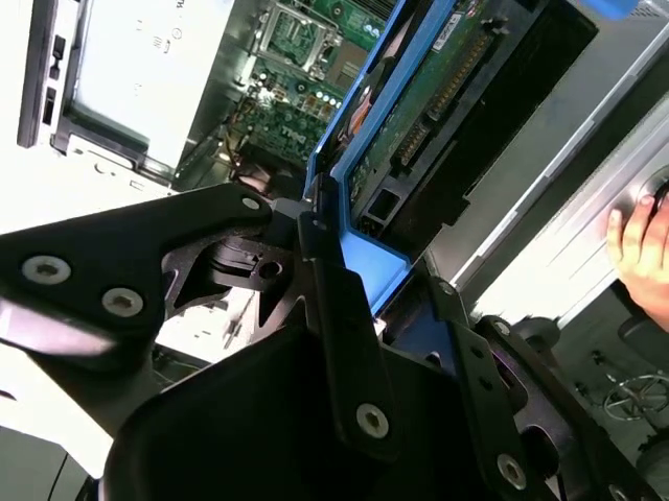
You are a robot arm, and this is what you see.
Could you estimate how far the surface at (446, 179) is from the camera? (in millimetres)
125 mm
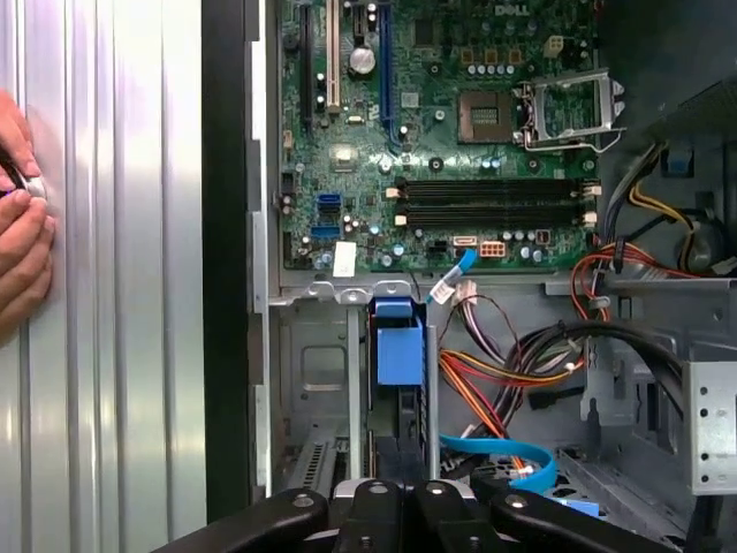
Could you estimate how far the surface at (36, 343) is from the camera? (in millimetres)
368 mm
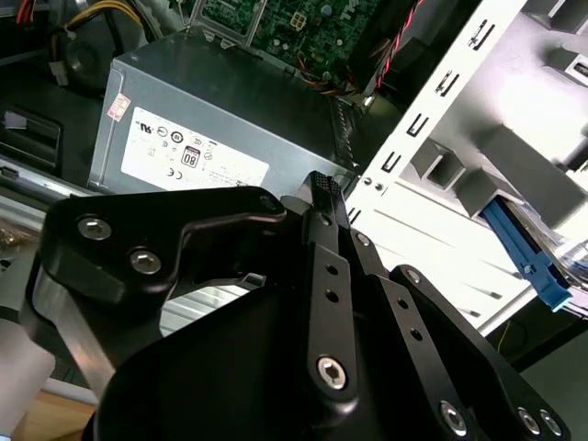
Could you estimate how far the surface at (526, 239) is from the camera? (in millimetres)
297 mm
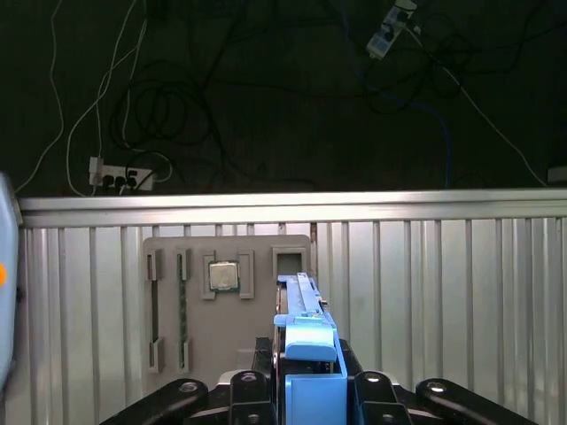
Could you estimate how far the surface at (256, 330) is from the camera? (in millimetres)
435 mm
